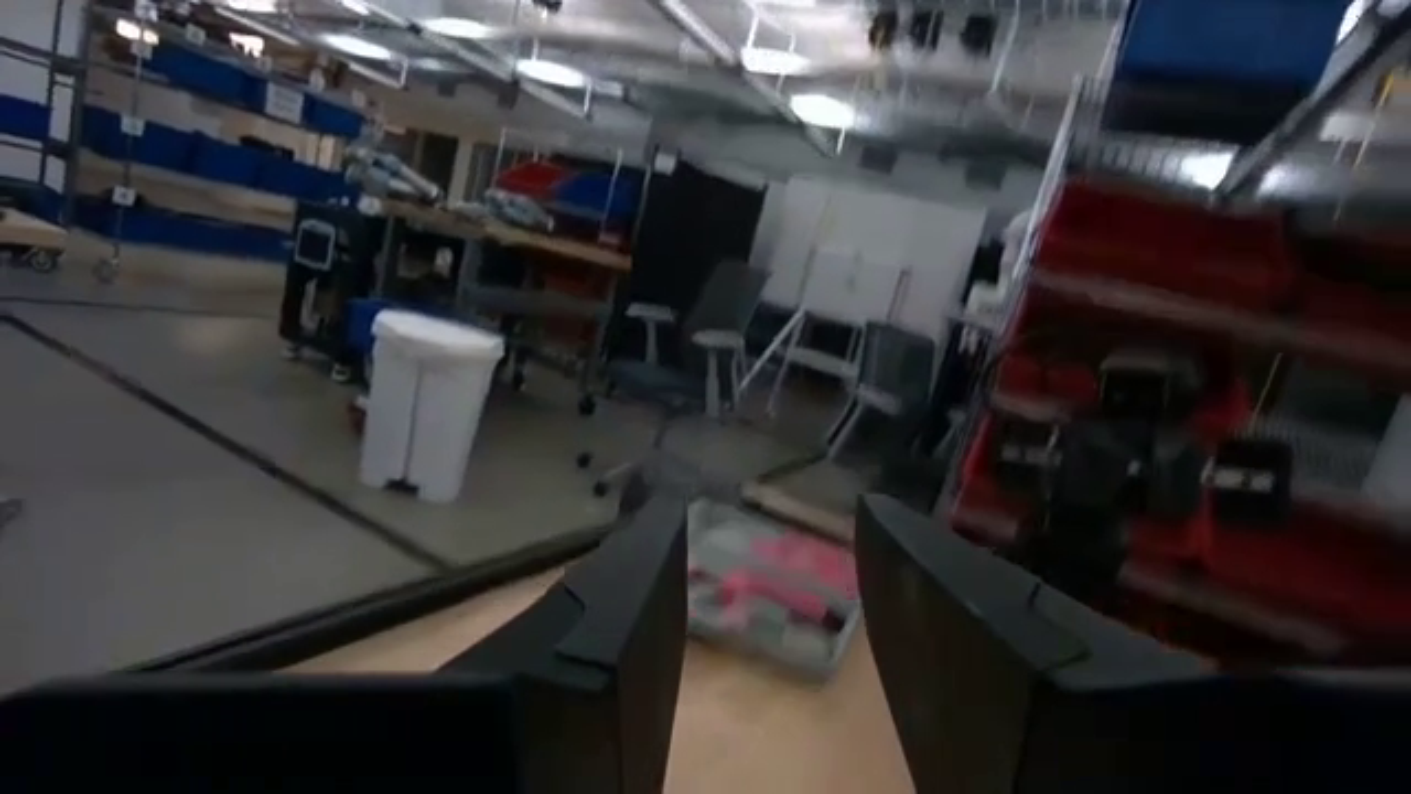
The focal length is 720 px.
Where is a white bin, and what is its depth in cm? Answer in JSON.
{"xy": [433, 353], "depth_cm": 248.8}
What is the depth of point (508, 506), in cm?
277.2
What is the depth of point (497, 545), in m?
2.422
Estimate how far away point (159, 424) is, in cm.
265.6
